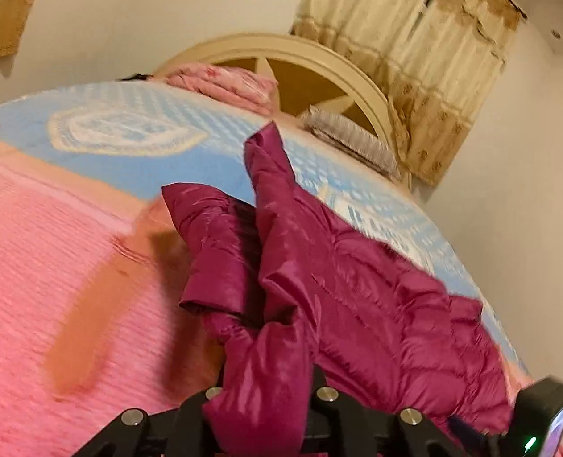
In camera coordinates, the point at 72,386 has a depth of ten centimetres.
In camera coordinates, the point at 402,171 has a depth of one hundred sixty-eight centimetres.
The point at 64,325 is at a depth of thirteen centimetres.
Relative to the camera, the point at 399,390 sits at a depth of eighteen centimetres.
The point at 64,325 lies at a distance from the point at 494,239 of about two hundred seven centimetres.
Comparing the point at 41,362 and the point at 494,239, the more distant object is the point at 494,239.
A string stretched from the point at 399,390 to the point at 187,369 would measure sixteen centimetres.
